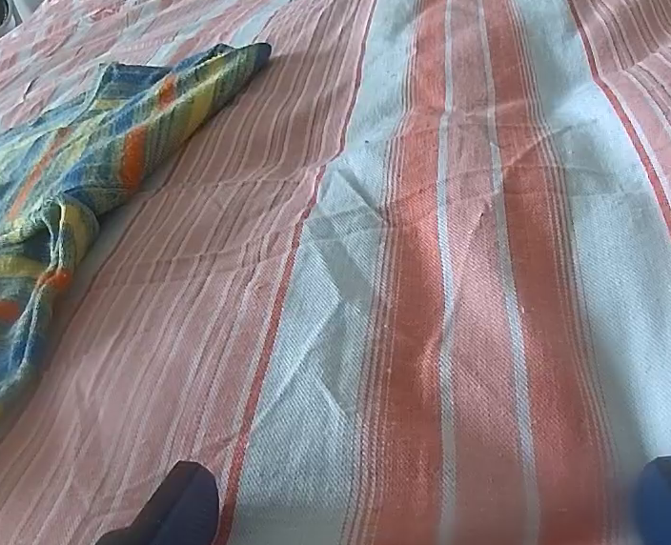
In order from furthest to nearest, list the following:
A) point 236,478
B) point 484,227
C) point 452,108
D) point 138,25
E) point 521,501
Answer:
point 138,25 → point 452,108 → point 484,227 → point 236,478 → point 521,501

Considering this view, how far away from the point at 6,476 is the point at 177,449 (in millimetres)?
55

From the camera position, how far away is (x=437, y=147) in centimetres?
19.0

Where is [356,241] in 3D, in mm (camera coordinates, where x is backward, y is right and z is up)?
(-163, 6, 9)

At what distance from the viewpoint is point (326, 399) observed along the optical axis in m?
0.125

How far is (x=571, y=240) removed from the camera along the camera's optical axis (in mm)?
136

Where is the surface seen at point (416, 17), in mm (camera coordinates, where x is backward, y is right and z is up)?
(-283, 38, 133)

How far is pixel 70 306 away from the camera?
185 mm

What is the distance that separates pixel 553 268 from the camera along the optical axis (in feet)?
0.431

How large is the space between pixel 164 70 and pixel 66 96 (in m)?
0.132

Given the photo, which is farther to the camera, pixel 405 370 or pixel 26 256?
pixel 26 256

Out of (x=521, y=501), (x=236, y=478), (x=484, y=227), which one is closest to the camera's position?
(x=521, y=501)

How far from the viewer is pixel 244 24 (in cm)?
40.2

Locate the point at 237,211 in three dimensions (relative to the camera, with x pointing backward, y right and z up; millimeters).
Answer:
(-196, -33, 21)

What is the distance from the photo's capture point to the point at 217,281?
168 mm

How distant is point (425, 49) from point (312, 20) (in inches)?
4.49

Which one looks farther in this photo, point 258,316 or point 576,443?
point 258,316

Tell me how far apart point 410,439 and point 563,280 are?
52 millimetres

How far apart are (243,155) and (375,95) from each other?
58 millimetres

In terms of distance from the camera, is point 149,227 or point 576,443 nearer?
point 576,443

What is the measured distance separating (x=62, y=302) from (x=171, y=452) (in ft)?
0.299

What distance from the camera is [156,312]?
0.166 m

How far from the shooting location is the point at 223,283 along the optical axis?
0.547ft
